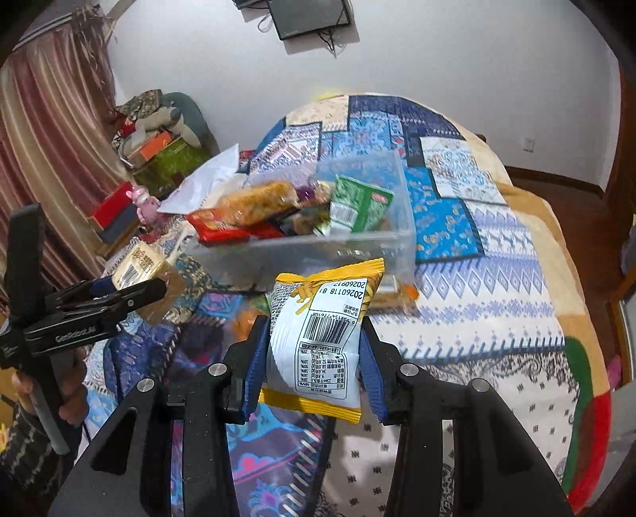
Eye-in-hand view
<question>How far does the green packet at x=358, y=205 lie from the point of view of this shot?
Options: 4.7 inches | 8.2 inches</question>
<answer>8.2 inches</answer>
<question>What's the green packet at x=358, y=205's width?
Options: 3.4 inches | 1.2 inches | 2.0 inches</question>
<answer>2.0 inches</answer>
